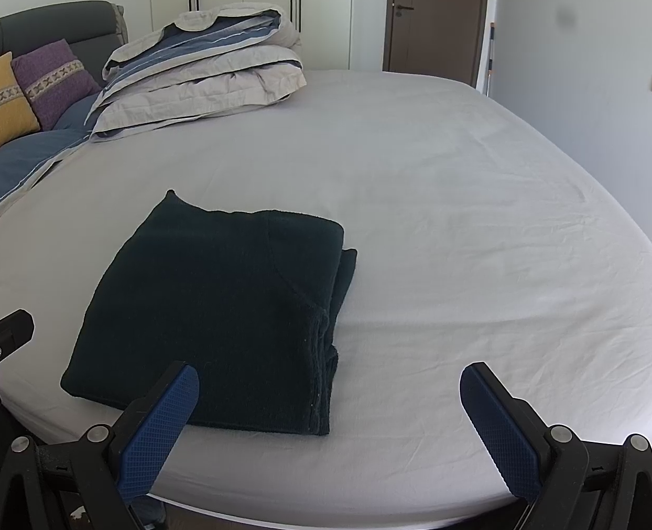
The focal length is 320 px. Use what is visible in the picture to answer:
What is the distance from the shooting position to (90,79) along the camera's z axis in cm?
103.6

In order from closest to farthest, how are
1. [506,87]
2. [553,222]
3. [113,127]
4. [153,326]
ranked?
1. [153,326]
2. [553,222]
3. [113,127]
4. [506,87]

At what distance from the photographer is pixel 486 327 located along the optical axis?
0.29 meters

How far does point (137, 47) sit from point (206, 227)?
1.03m

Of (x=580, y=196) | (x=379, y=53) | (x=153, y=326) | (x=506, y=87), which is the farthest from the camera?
(x=379, y=53)

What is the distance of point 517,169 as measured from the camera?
0.58 metres

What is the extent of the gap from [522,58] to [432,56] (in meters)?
0.91

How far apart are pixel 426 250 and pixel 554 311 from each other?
17.7 centimetres

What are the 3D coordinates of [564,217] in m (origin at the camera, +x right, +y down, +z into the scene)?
(0.414, -0.084, 0.444)

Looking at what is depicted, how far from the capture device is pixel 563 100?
1401 millimetres

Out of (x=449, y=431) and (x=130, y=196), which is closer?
(x=449, y=431)

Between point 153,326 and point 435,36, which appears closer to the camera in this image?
point 153,326

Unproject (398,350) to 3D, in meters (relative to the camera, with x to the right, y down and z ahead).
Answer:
(0.065, 0.077, 0.280)

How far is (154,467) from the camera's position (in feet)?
0.22

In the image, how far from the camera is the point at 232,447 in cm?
21.5

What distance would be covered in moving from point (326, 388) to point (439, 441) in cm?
10.1

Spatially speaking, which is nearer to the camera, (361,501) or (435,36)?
(361,501)

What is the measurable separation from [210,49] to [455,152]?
0.76 m

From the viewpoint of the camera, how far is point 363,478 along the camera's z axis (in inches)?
7.89

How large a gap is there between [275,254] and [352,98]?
83.0cm

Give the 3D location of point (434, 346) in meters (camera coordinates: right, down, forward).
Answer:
(0.101, 0.075, 0.281)

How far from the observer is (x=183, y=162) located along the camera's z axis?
1.983 ft

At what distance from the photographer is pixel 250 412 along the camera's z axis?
21.0cm
